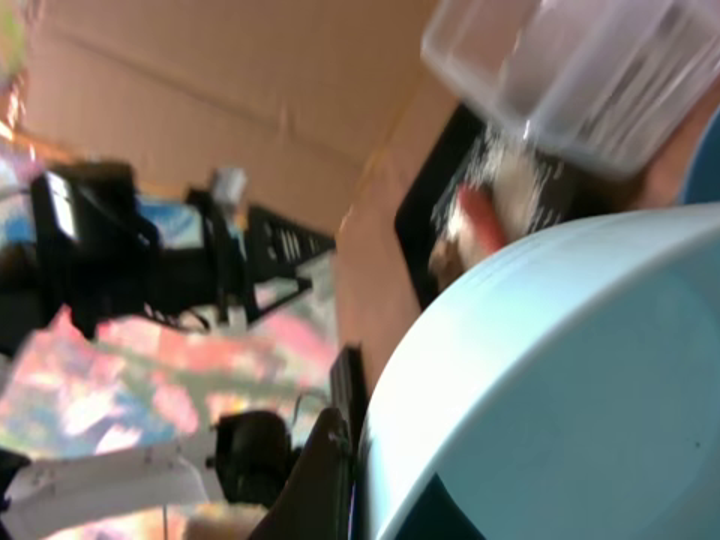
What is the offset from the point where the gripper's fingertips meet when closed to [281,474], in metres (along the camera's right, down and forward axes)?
(-0.081, 0.173, 0.399)

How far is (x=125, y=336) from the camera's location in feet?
3.523

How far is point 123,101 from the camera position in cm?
84.1

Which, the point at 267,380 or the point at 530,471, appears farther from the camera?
the point at 267,380

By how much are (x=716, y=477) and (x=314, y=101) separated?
0.847 meters

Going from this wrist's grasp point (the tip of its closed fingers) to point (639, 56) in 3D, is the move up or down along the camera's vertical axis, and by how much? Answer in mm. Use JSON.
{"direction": "up", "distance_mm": 160}

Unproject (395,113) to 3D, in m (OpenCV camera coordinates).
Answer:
(0.066, -0.289, 0.897)

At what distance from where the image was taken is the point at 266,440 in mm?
507

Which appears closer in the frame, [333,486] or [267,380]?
[333,486]

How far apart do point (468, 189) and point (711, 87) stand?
0.228 meters

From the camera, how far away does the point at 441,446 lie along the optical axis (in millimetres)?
63

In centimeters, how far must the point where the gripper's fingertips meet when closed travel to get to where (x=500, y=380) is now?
4.2

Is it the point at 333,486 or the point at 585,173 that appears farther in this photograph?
the point at 585,173

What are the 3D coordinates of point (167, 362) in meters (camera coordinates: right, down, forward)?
(-0.444, 0.213, 1.128)

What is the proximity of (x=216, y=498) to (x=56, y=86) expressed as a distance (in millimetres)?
733

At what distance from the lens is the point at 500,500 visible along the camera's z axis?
12.0 centimetres

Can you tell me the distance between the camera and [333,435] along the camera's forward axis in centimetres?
8.2

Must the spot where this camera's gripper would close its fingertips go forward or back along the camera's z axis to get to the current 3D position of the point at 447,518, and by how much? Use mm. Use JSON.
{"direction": "back", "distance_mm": 35}

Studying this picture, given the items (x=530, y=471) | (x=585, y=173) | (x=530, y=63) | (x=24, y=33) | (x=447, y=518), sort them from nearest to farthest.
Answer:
(x=447, y=518) → (x=530, y=471) → (x=585, y=173) → (x=530, y=63) → (x=24, y=33)

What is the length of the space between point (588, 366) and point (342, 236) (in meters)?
0.855

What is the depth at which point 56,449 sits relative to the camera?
3.919ft

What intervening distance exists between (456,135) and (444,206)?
3.22 inches

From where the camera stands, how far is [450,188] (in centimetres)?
57.6

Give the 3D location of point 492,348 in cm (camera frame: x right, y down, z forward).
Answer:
(1.9, 1.1, 7.0)

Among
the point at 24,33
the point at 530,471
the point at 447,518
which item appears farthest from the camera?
the point at 24,33

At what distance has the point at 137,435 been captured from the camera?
1.208 m

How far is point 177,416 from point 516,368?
1276mm
